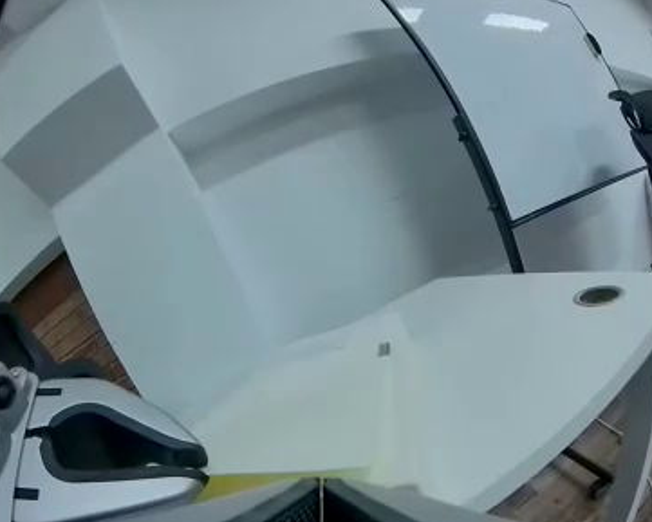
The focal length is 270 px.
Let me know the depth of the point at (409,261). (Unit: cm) 92.9
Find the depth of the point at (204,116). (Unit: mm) 748
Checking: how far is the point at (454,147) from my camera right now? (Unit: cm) 99.8
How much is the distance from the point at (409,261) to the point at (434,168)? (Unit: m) 0.359
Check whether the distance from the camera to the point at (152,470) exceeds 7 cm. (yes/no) yes
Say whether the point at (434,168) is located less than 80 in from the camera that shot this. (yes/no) yes
